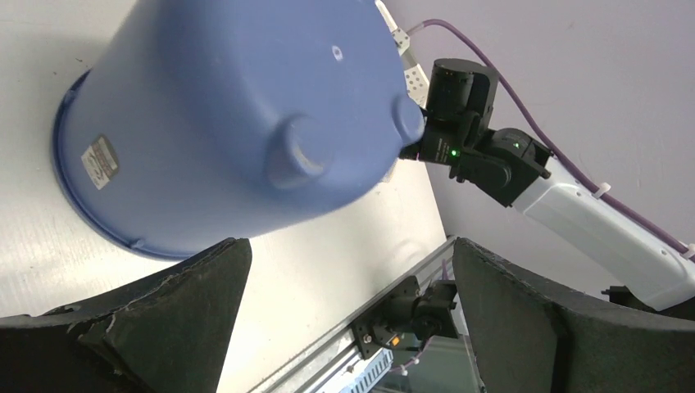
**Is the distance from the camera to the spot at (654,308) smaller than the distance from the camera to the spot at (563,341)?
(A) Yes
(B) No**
B

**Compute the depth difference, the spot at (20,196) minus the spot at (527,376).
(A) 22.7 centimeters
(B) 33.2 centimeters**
A

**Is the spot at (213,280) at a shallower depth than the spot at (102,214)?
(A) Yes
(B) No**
A

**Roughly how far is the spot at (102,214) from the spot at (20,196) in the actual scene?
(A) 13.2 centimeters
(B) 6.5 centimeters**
B

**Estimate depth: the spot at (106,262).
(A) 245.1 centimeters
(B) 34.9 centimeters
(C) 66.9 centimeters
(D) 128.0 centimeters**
B

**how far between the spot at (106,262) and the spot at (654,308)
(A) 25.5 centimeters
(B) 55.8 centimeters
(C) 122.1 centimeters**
B

